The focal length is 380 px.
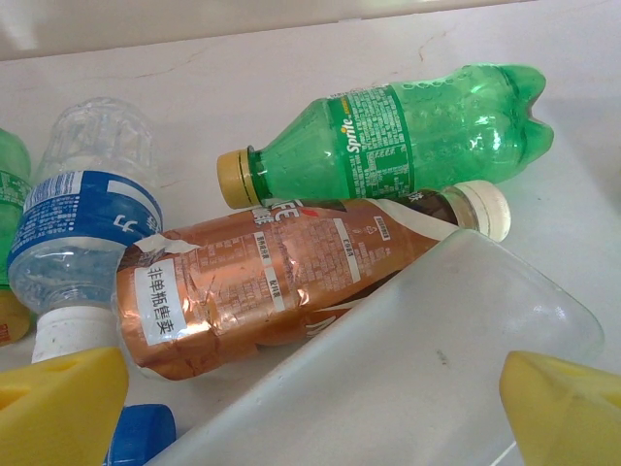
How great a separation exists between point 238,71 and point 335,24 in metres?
0.11

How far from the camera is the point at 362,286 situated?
143mm

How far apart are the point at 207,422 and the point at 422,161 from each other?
13.3cm

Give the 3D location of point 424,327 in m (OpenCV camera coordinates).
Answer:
(0.035, 0.029, 0.115)

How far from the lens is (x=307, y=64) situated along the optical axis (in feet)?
1.07

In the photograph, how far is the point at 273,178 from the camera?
18.6 centimetres

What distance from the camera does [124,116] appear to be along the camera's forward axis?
21.9 centimetres

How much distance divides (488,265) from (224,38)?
1.214 feet

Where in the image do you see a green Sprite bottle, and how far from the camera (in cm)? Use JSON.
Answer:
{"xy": [408, 131], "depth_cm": 16.8}

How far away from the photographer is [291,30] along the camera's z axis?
373 millimetres

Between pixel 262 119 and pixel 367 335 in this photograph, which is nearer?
pixel 367 335

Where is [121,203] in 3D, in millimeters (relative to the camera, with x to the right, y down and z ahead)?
(-88, -14, 178)

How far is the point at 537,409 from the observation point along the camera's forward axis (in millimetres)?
81

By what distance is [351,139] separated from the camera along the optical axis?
167 millimetres

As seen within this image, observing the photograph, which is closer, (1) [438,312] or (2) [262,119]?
(1) [438,312]

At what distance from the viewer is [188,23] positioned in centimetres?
43.1

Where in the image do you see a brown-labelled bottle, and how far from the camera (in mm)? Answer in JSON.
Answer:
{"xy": [272, 277], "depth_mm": 137}

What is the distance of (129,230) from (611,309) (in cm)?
21.2

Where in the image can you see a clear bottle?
(417, 359)
